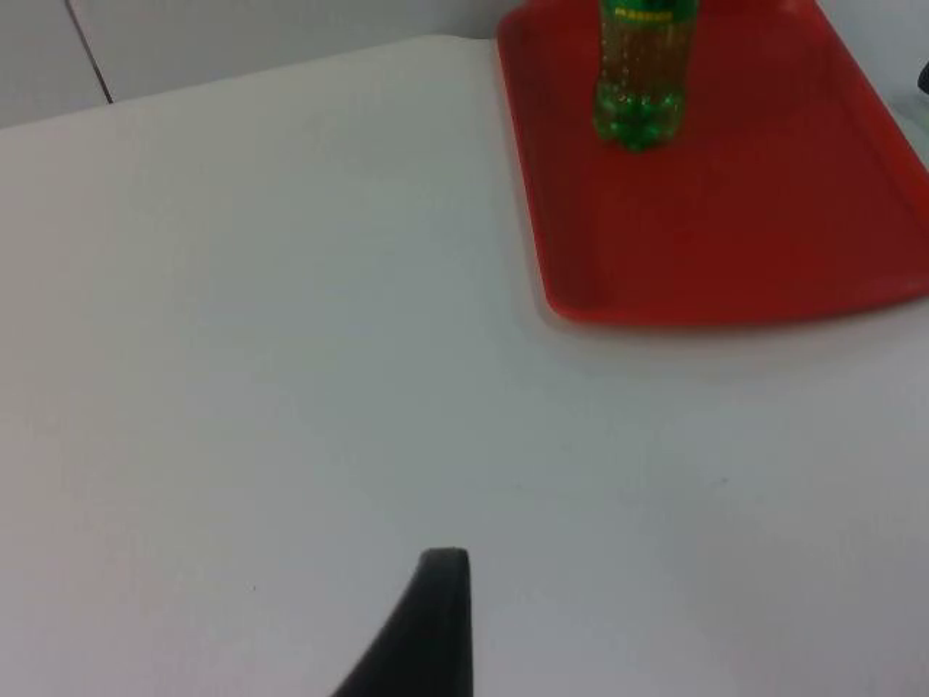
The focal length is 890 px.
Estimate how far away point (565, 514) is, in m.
0.447
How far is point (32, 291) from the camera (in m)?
0.574
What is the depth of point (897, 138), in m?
0.604
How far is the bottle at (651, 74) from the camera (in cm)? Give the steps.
Physical size ≈ 5.6 cm
Edge pixels: (600, 71), (686, 76)
Size in the image = √((686 − 600)² + (76 − 71)²) = 86 px
Distance from the camera = focal length × physical size ÷ size in the image = 890 × 5.6 ÷ 86 = 58.0 cm
